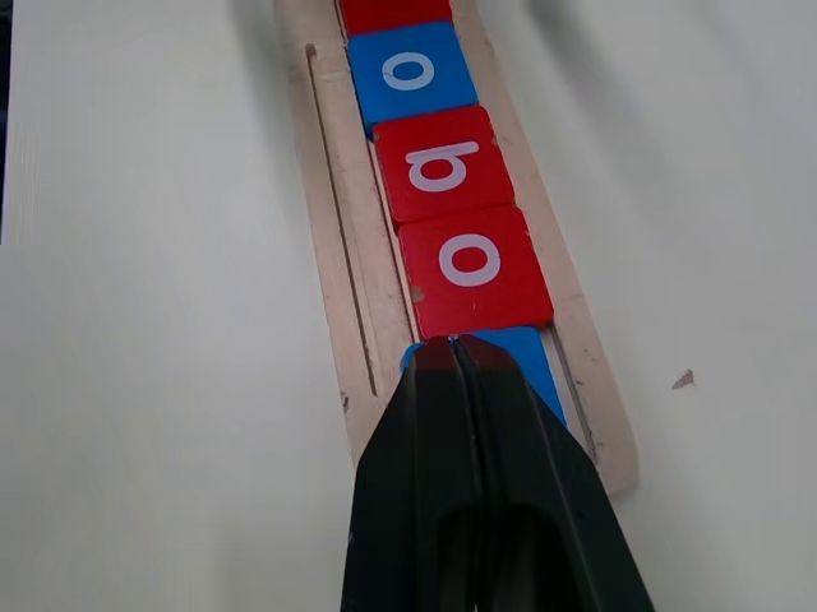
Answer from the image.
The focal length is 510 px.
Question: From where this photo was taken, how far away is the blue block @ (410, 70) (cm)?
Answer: Depth: 12.2 centimeters.

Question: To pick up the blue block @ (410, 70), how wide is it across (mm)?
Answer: Somewhere near 28 millimeters.

